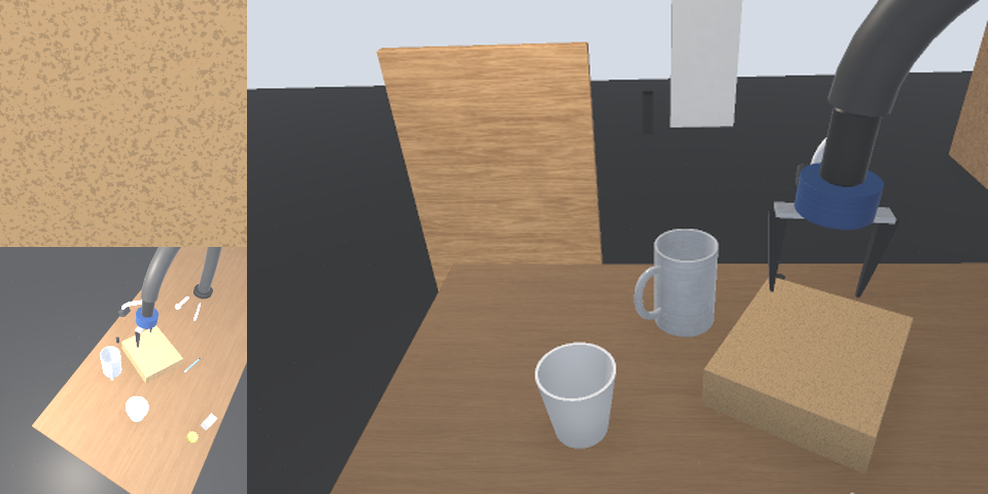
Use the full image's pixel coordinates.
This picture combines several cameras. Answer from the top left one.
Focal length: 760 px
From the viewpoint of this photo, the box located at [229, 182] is 0.14 m away.
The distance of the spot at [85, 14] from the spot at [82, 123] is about 0.02 m.
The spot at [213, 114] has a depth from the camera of 0.14 m.
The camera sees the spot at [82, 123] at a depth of 0.14 m.
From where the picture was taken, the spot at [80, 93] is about 0.14 m away.
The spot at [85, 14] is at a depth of 0.13 m.
